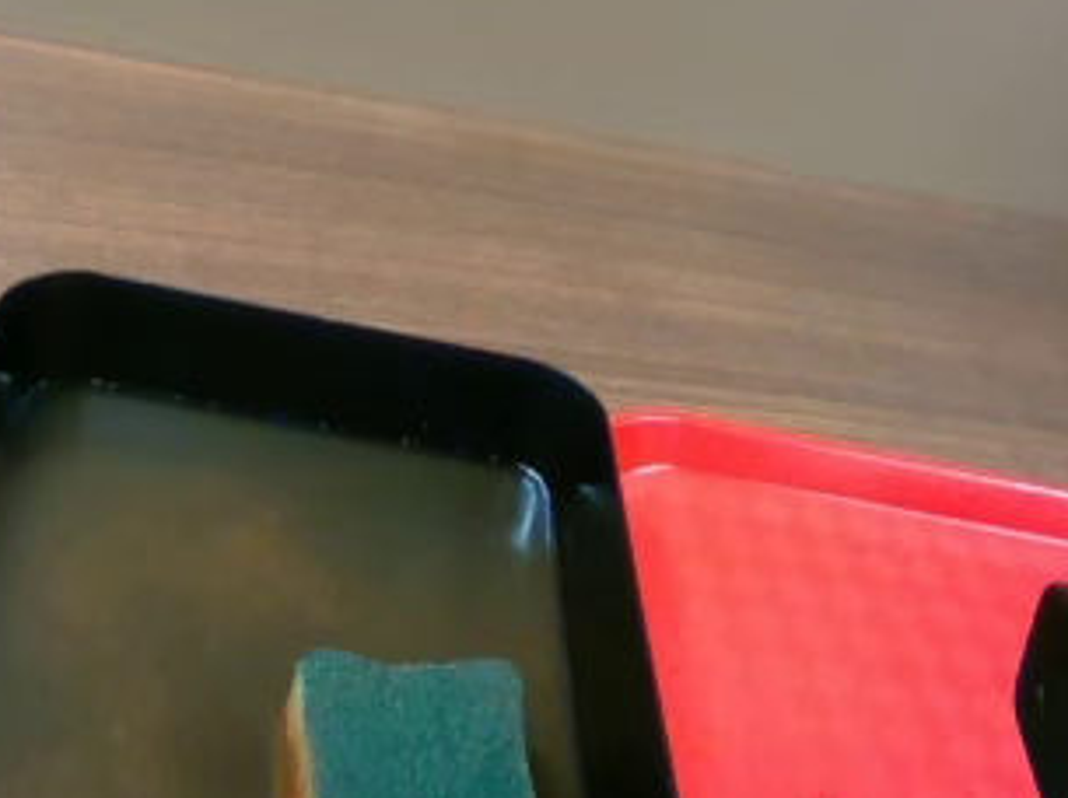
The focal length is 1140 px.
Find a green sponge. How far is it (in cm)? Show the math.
Position in the image: (404, 733)
Edges: (281, 763), (526, 763)
Apparent size = 526 - 281 = 245 px
Actual size ~ 5.3 cm
Depth = focal length * actual size / apparent size = 1140 * 5.3 / 245 = 24.7 cm
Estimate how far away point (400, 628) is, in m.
0.308
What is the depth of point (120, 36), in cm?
58.0
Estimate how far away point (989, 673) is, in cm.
35.0
